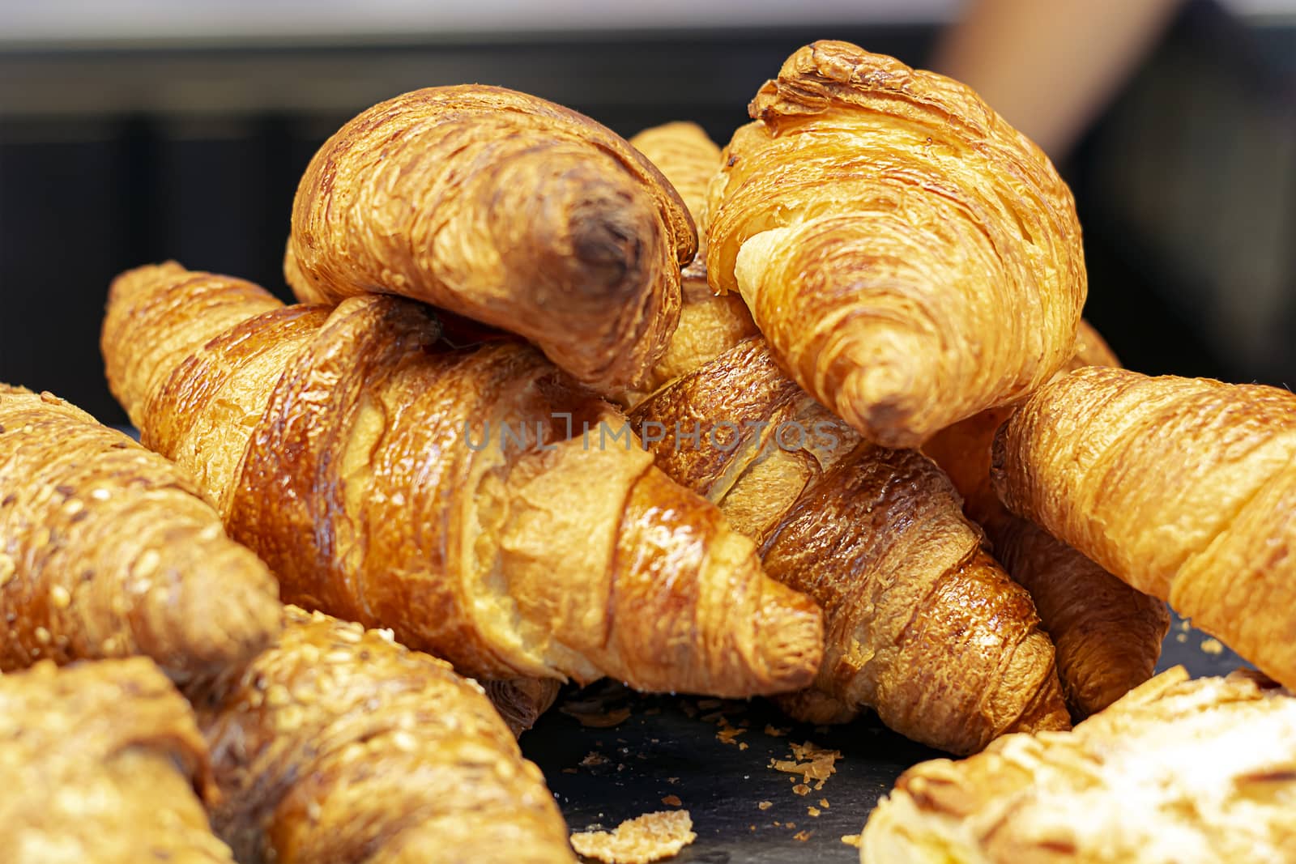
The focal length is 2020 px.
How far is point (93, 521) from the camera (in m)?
0.331
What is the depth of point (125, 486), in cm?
33.6
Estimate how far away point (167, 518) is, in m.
0.327
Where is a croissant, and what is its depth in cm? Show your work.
Position in the image: (446, 491)
Edges: (109, 325), (814, 673)
Apparent size = sqrt((814 - 109)**2 + (673 - 325)**2) = 786 px
Real size ~ 14.0 cm
Depth = focal length * real size / apparent size = 2020 * 14.0 / 786 = 36.0 cm
